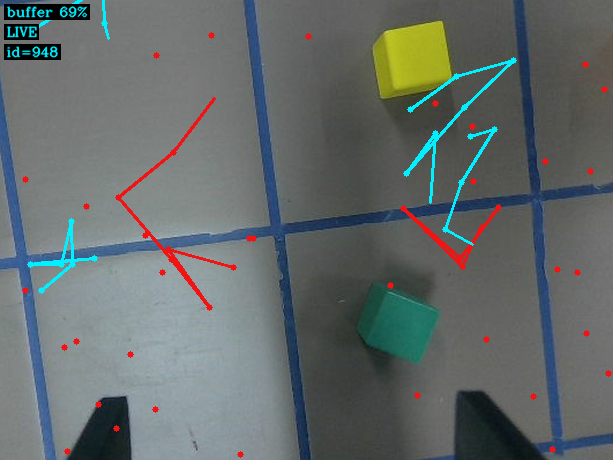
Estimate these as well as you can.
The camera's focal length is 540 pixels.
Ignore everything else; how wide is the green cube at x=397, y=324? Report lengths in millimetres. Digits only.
62
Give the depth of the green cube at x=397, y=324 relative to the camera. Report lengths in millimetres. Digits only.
452
